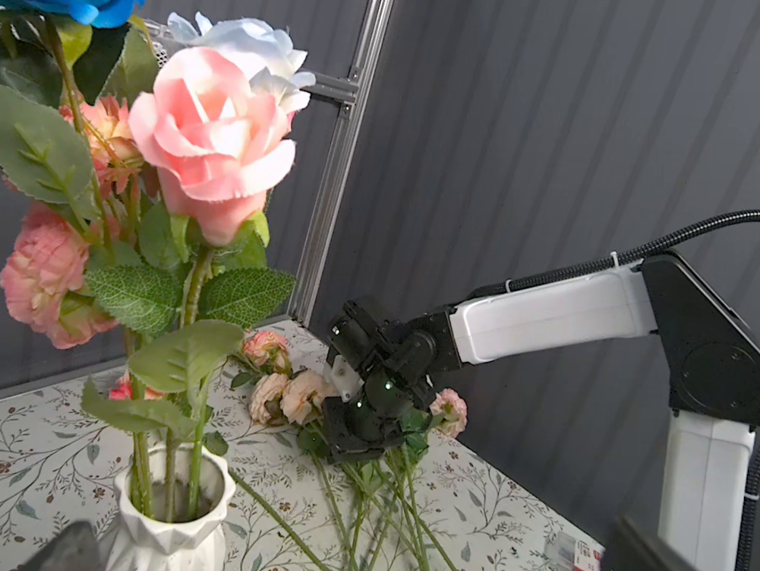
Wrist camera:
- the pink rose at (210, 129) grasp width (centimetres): 5.4
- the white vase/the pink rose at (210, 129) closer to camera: pink rose
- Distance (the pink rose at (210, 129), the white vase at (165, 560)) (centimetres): 24.8
